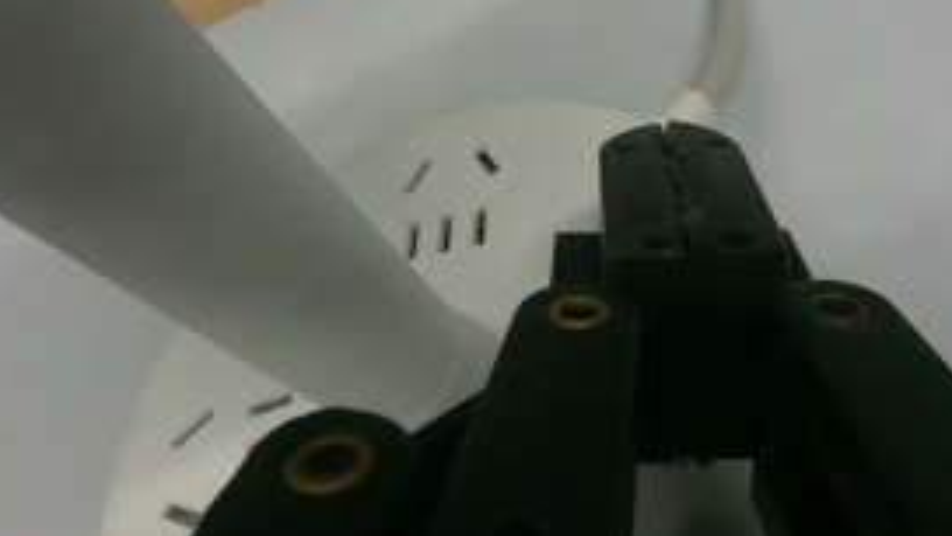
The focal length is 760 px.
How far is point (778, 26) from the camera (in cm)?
17.8
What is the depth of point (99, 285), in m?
0.20
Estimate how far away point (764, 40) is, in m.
0.18
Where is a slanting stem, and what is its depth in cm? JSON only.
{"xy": [113, 134], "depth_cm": 6.0}
